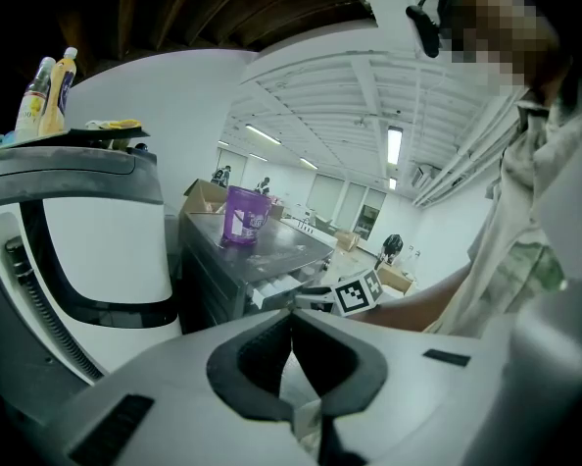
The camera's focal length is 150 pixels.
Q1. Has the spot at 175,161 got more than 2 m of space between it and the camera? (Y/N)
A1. N

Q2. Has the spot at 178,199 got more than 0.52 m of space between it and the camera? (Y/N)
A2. Y

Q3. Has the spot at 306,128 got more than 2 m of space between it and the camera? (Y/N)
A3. Y

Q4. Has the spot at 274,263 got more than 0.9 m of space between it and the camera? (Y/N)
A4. N

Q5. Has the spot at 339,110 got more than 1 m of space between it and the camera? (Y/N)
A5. Y

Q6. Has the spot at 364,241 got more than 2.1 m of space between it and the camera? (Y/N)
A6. Y

